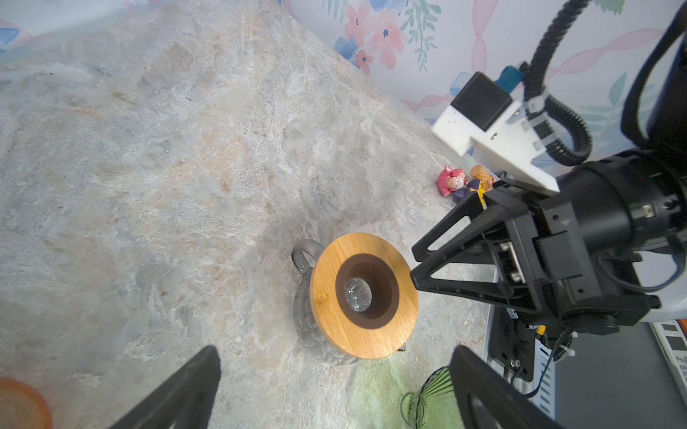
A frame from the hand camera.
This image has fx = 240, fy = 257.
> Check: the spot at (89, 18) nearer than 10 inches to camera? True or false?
false
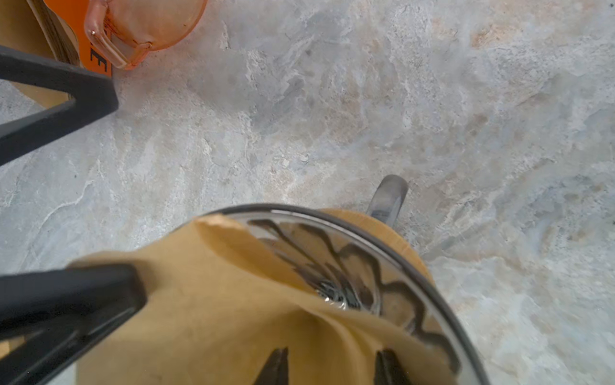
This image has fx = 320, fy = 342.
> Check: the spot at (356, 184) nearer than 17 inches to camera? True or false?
true
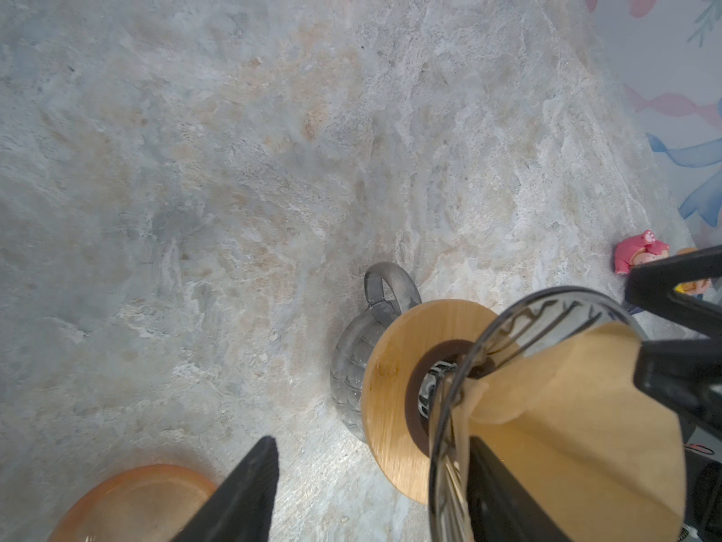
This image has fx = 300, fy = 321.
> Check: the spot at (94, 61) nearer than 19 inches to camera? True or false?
true
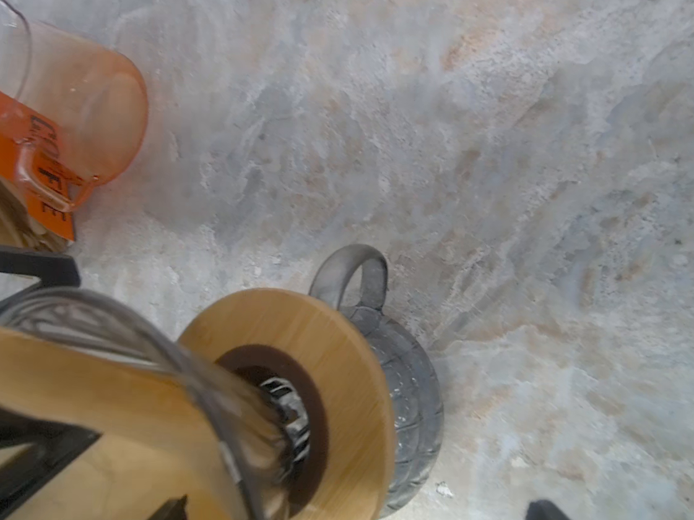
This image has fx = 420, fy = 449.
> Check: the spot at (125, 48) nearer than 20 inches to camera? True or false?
true
